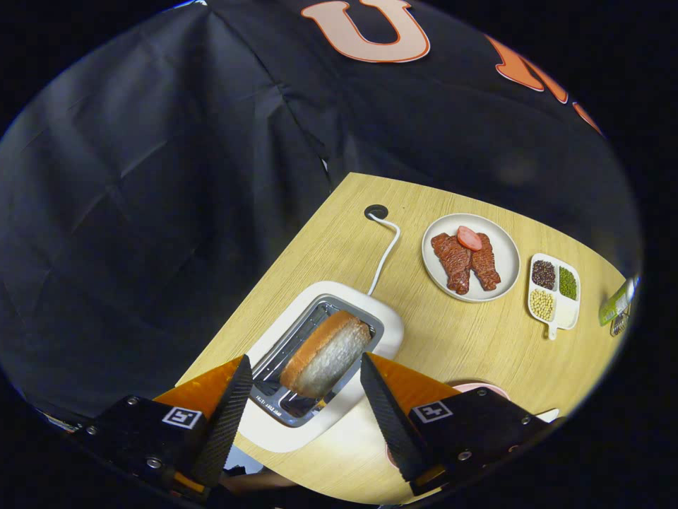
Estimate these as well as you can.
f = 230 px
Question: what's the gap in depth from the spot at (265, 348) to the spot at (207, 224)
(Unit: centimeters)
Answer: 47.6 cm

